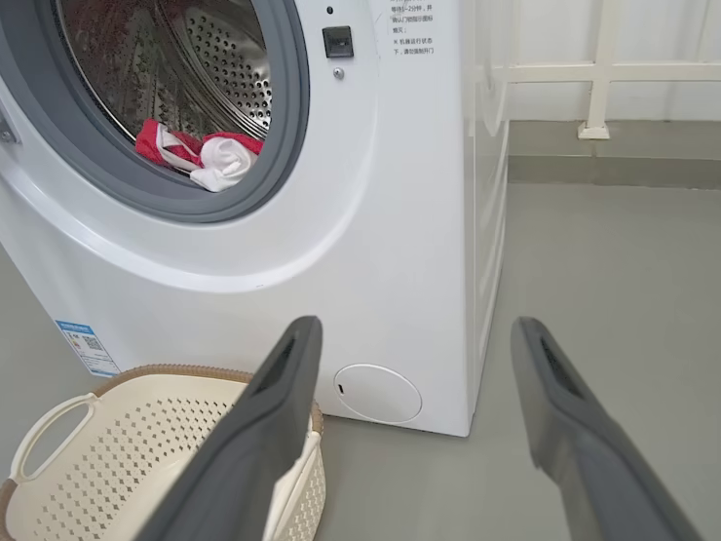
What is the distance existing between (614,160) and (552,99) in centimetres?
24.1

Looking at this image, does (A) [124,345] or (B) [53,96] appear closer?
(B) [53,96]

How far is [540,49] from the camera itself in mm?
1057

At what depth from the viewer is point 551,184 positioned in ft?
3.498

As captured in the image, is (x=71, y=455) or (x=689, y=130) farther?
(x=689, y=130)

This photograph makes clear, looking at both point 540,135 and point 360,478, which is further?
point 540,135

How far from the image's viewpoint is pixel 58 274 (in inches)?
24.68

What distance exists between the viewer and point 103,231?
570mm

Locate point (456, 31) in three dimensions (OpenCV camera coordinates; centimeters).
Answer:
(6.3, -15.7, 30.7)

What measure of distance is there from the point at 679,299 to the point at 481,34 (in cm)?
57.4

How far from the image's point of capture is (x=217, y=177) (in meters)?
0.545

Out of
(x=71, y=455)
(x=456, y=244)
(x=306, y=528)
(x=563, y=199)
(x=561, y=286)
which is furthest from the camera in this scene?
(x=563, y=199)

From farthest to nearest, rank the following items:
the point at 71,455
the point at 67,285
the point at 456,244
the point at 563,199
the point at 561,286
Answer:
the point at 563,199
the point at 561,286
the point at 67,285
the point at 71,455
the point at 456,244

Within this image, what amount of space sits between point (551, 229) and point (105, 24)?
79.2cm

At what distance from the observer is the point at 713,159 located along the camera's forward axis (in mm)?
943

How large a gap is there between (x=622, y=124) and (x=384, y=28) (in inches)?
41.31

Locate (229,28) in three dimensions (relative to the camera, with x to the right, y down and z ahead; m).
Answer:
(-0.192, -0.354, 0.709)

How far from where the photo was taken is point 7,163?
545 millimetres

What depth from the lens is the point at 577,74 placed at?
1.003m

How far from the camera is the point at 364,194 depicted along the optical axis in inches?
15.92

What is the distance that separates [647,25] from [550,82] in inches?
9.04

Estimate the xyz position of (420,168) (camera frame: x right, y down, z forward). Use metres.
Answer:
(0.047, -0.080, 0.372)

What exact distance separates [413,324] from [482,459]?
0.205m
